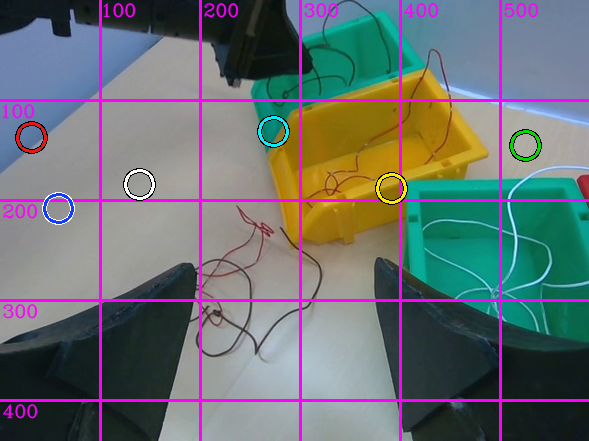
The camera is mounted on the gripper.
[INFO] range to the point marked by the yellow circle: 11.6 in
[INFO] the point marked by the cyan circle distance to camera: 15.7 in
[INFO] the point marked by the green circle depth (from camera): 14.8 in
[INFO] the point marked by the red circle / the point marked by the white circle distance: 11.4 in
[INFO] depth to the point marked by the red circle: 23.5 in
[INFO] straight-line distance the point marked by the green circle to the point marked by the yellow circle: 7.4 in
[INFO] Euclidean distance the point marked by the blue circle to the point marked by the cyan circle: 12.1 in
